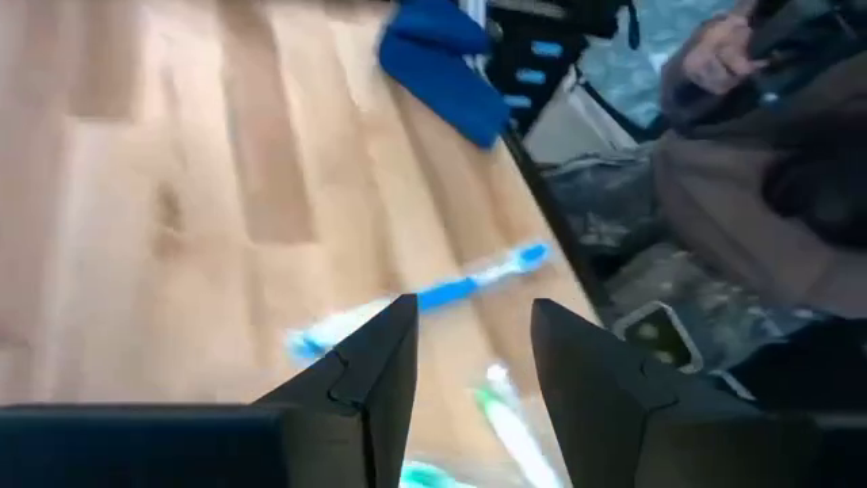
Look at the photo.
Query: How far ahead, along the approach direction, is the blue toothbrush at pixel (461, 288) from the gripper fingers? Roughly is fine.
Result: 0.16 m.
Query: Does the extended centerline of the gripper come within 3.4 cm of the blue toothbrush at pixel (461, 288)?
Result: No.
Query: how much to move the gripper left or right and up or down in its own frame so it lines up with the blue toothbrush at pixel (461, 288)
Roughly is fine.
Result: Right 0.01 m and down 0.07 m.
